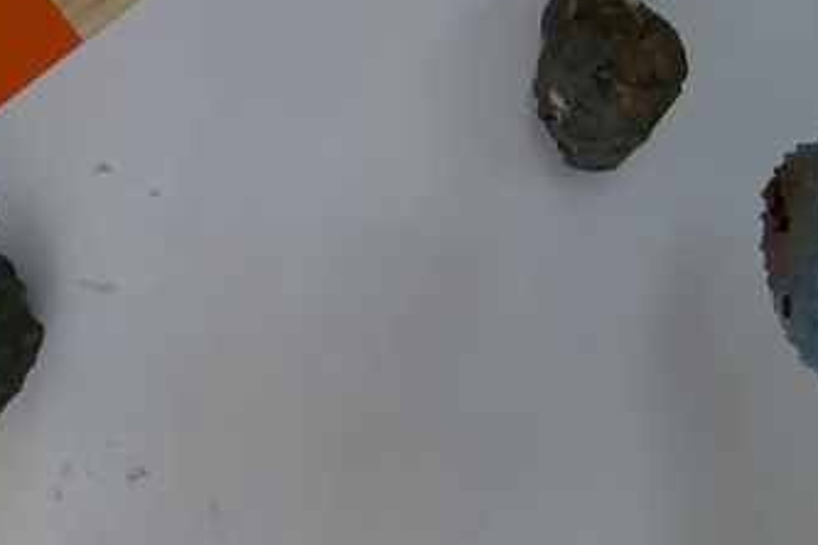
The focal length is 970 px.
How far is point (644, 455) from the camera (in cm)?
16.0
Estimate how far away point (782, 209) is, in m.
0.10
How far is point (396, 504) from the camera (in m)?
0.16
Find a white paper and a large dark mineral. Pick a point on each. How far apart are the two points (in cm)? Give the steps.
White paper: at (416, 433), depth ≈ 15.8 cm
Large dark mineral: at (612, 65), depth ≈ 12.9 cm
Gap across the image ≈ 6.1 cm
Depth gap = 15.8 - 12.9 = 2.9 cm
Total distance = √(gap across the image² + depth gap²) = √(6.1² + 2.9²) = 6.8 cm
